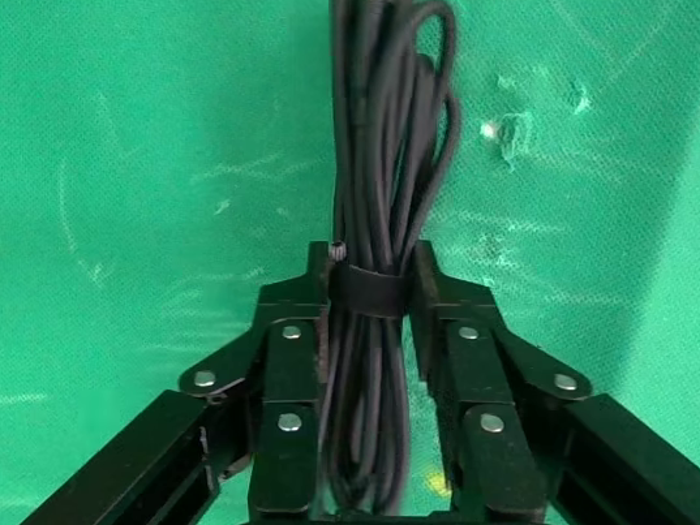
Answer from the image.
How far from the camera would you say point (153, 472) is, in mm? 88 mm
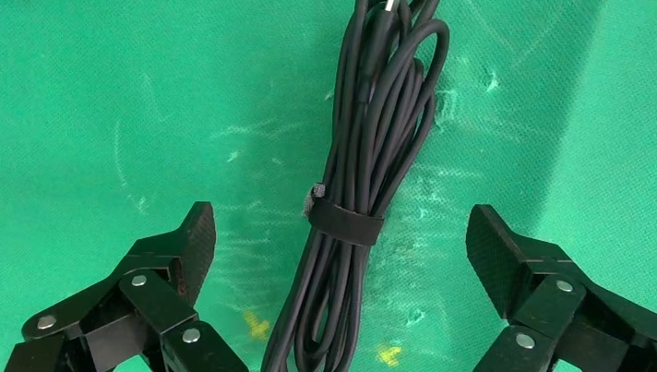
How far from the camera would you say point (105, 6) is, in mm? 160 mm
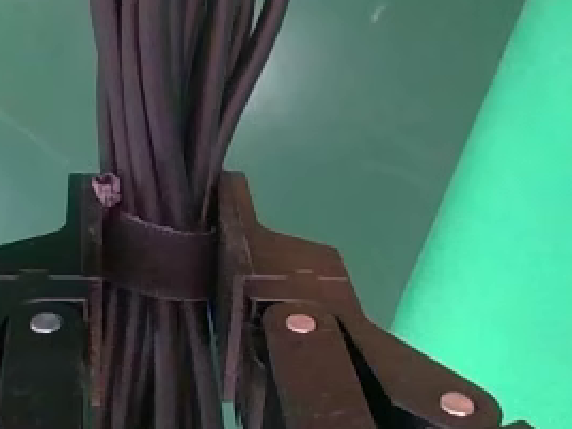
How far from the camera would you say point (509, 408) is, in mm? 451 mm
